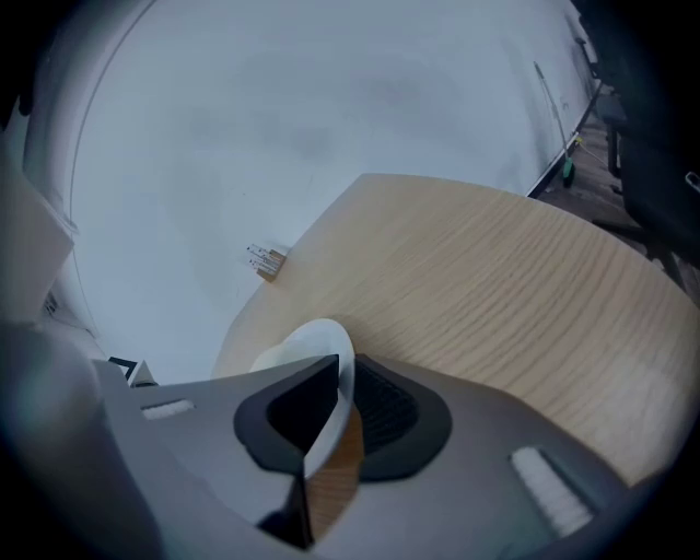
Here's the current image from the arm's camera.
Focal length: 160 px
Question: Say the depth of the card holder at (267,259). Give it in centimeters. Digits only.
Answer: 53.7

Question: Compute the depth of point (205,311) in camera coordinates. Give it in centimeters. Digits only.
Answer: 68.3

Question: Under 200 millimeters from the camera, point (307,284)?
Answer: no

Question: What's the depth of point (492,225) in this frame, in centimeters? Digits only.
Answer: 10.4

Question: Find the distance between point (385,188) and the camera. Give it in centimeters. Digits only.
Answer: 29.3

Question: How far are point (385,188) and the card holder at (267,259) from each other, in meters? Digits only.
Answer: 0.443

